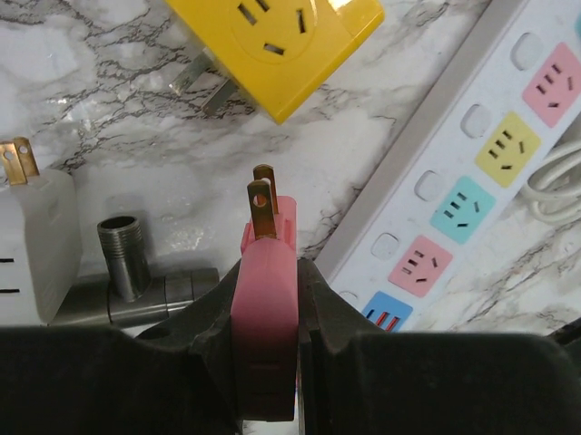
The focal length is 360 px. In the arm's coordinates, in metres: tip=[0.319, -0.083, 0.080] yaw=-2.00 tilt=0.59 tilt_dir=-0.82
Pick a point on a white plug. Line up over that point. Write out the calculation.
White plug: at (39, 215)
Spot straight below the gripper: (254, 215)
Gap right in the picture ≈ -0.092 m
Gap up in the picture ≈ 0.024 m
Picture right, in the arm's axes = (cos(yaw), sin(yaw)) = (cos(-2.00), sin(-2.00)) = (-0.416, -0.909)
Picture up, in the arm's axes = (-sin(yaw), cos(yaw)) = (0.909, -0.416)
Move = gap right · picture right + gap up · picture up = -0.092 · (-0.416, -0.909) + 0.024 · (0.909, -0.416) = (0.060, 0.074) m
Target = tip + move = (0.319, -0.083) + (0.060, 0.074) = (0.379, -0.009) m
Length of the move = √(0.060² + 0.074²) = 0.095 m
Already lined up (within 0.02 m)? 0.095 ≥ 0.02, so no
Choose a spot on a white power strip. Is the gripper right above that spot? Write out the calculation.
White power strip: at (505, 100)
Spot straight below the gripper: (254, 215)
Gap right in the picture ≈ 0.134 m
Gap up in the picture ≈ 0.066 m
Picture right, in the arm's axes = (cos(yaw), sin(yaw)) = (cos(-2.00), sin(-2.00)) = (-0.416, -0.909)
Picture up, in the arm's axes = (-sin(yaw), cos(yaw)) = (0.909, -0.416)
Move = gap right · picture right + gap up · picture up = 0.134 · (-0.416, -0.909) + 0.066 · (0.909, -0.416) = (0.004, -0.149) m
Target = tip + move = (0.319, -0.083) + (0.004, -0.149) = (0.323, -0.232) m
Length of the move = √(0.004² + (-0.149)²) = 0.149 m
Lined up (within 0.02 m)? 0.149 ≥ 0.02, so no
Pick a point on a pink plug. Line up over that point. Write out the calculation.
Pink plug: at (265, 304)
Spot straight below the gripper: (254, 215)
Gap right in the picture ≈ -0.015 m, after correcting for the viewing angle (in raw pixels, the point is right of the landing spot)
Gap up in the picture ≈ 0.018 m, after correcting for the viewing angle (in raw pixels, the point is below the landing spot)
Picture right, in the arm's axes = (cos(yaw), sin(yaw)) = (cos(-2.00), sin(-2.00)) = (-0.416, -0.909)
Picture up, in the arm's axes = (-sin(yaw), cos(yaw)) = (0.909, -0.416)
Move = gap right · picture right + gap up · picture up = -0.015 · (-0.416, -0.909) + 0.018 · (0.909, -0.416) = (0.023, 0.006) m
Target = tip + move = (0.319, -0.083) + (0.023, 0.006) = (0.342, -0.077) m
Length of the move = √(0.023² + 0.006²) = 0.024 m
Already lined up (within 0.02 m)? 0.024 ≥ 0.02, so no
